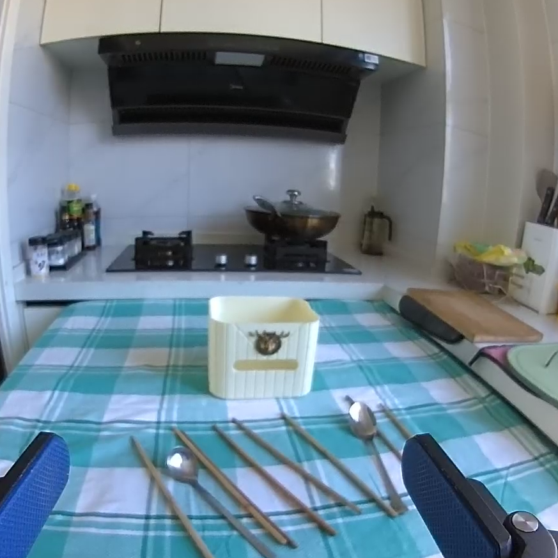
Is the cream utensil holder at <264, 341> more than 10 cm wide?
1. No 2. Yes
2. Yes

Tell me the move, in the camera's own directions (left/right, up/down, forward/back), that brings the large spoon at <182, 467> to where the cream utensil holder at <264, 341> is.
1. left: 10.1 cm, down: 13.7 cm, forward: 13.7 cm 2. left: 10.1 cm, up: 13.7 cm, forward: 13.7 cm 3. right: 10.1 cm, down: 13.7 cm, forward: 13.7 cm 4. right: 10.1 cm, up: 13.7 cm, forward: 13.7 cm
4. right: 10.1 cm, up: 13.7 cm, forward: 13.7 cm

